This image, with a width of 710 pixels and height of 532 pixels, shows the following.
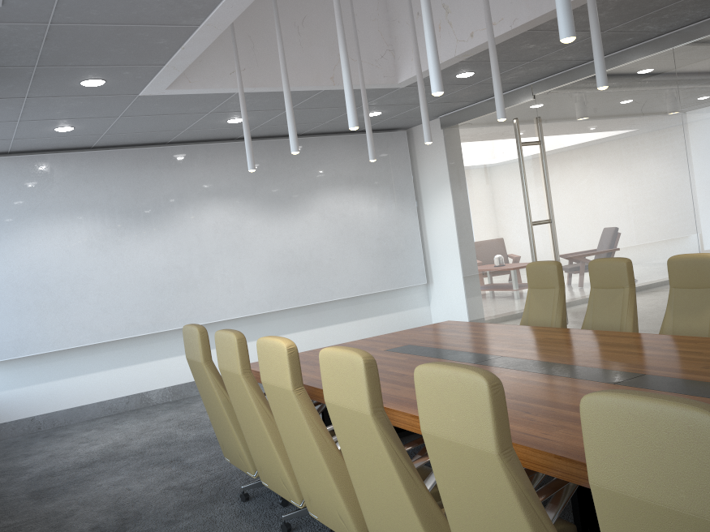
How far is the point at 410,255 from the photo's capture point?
1148 cm

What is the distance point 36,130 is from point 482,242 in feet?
19.9

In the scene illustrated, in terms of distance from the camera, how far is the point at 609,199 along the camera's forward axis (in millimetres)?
8350

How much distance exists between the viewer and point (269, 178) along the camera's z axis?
10357 mm

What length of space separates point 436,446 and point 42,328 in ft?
24.6

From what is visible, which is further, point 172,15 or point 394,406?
point 172,15

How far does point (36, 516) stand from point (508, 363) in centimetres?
394

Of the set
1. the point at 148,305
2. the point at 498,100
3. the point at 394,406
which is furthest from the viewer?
the point at 148,305

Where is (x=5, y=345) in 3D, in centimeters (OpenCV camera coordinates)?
(-424, 96, 864)

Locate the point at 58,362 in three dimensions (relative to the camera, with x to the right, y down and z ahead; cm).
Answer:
(-379, 123, 911)

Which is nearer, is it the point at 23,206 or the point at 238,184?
the point at 23,206

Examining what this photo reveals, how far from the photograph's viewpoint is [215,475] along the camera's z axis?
6239 millimetres

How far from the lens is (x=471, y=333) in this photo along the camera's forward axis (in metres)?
6.40

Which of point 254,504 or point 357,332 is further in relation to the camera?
point 357,332

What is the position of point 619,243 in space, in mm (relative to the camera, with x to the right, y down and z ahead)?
(3025, -257, 8322)

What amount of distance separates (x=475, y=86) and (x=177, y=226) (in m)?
4.32

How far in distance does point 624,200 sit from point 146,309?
6075 mm

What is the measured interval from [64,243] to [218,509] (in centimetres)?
493

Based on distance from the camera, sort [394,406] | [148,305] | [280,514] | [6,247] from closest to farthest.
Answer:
[394,406], [280,514], [6,247], [148,305]

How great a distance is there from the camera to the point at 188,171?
9.79 m

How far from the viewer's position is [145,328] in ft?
31.0

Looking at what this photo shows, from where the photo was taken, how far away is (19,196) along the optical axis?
344 inches

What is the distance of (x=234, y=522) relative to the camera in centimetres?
511
